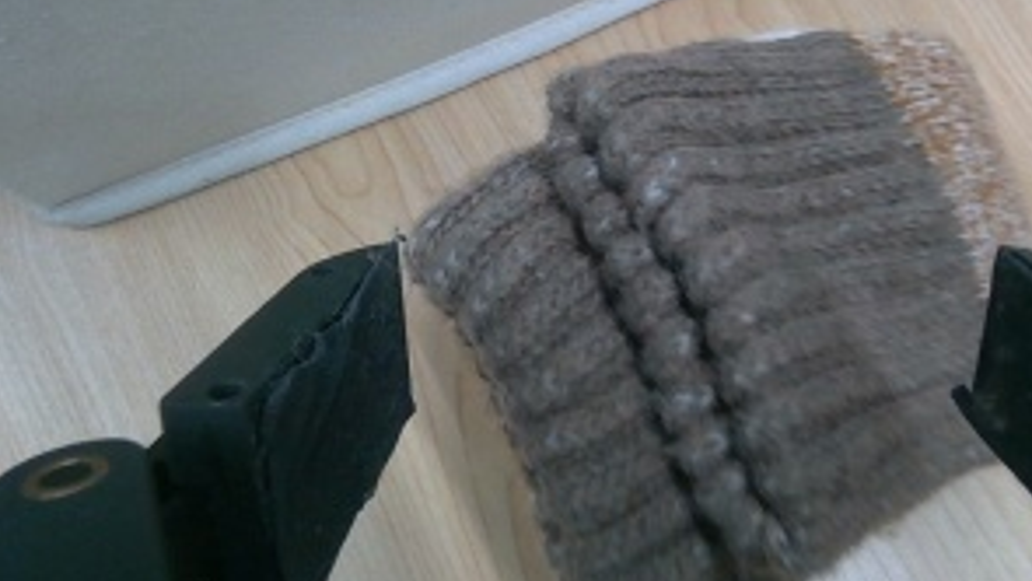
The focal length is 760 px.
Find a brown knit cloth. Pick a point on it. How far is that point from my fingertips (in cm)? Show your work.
Where the fingertips would meet: pixel (685, 281), depth ≈ 11.2 cm
Brown knit cloth: pixel (704, 271), depth ≈ 11.0 cm
Ahead = object depth − fingertip depth = 11.0 − 11.2 = -0.2 cm
Right of the fingertips ≈ 0.3 cm
Down from the fingertips ≈ -0.2 cm
Straight-line distance = √(ahead² + right² + down²) = √((-0.2)² + 0.3² + (-0.2)²) = 0.4 cm
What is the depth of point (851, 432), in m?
0.11
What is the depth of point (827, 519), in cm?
10.1
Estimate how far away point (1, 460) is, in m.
0.17
